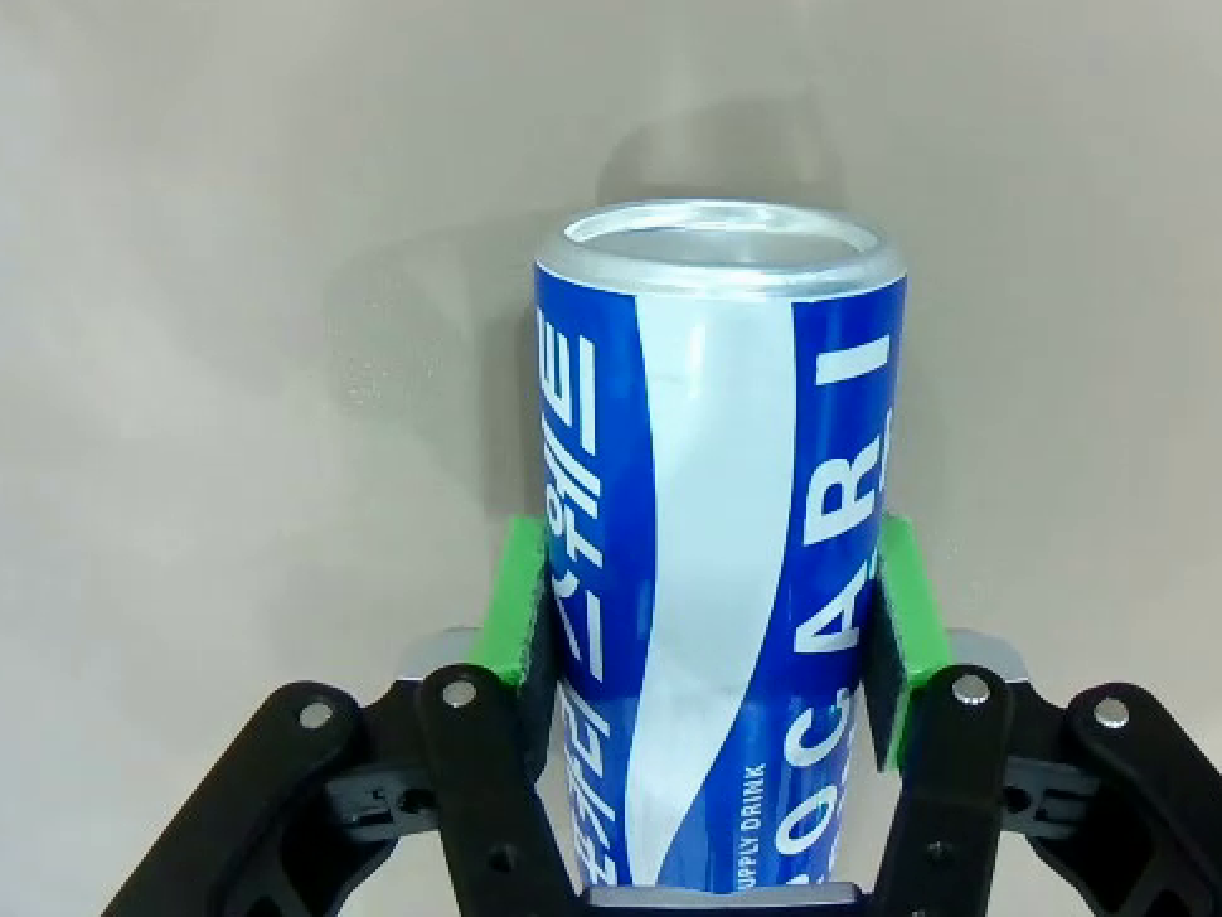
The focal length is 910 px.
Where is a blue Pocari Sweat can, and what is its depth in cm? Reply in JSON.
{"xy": [716, 336], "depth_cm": 10.0}
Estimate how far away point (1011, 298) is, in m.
0.159
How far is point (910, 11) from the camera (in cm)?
14.1
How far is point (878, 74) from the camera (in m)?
0.144
